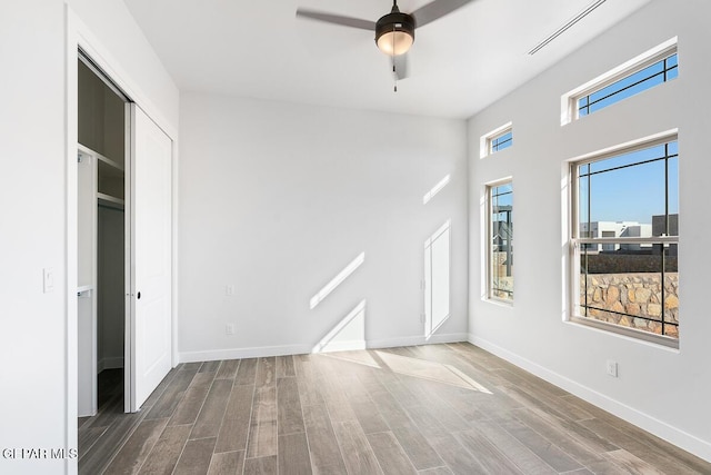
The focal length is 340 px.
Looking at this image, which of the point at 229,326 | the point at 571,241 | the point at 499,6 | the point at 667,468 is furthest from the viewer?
the point at 229,326

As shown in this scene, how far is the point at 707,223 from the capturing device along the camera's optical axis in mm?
2129

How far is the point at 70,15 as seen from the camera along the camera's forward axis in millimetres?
1754

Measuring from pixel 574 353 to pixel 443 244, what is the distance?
1.98 meters

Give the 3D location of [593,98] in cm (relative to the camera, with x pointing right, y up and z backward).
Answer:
(211, 123, -304)

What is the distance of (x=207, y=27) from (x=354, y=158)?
6.87 ft

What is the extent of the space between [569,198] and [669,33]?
53.9 inches

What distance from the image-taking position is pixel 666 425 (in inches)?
91.8

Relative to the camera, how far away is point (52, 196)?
1.64 meters

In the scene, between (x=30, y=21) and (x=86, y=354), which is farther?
(x=86, y=354)

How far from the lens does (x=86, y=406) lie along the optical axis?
2.66 m

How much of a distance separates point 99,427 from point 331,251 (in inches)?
104

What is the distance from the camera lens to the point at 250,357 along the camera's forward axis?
3.95 meters

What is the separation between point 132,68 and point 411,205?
3.21m

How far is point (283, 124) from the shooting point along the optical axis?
4.10 meters

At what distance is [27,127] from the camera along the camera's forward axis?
1469 mm

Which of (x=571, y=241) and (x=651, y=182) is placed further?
(x=571, y=241)

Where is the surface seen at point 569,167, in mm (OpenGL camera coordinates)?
(2011, 658, -3223)

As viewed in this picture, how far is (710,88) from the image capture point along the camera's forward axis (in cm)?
210

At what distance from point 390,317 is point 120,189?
3421 millimetres

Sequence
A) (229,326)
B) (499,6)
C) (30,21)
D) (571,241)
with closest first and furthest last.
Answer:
(30,21), (499,6), (571,241), (229,326)

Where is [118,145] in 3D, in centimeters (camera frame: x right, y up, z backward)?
(-250, 97, -361)
